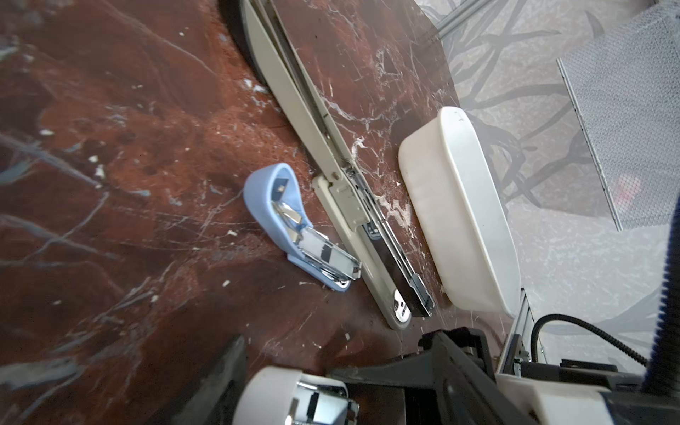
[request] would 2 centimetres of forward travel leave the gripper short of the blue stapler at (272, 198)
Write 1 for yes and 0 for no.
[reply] 1
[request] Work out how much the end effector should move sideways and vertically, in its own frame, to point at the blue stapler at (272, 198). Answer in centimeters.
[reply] Left: 2.9 centimetres, up: 4.4 centimetres.
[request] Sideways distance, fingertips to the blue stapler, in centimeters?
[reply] Left: 2.9 centimetres.
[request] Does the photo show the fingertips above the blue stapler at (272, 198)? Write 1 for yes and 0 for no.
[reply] 0.
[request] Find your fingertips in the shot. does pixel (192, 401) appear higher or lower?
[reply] Lower.
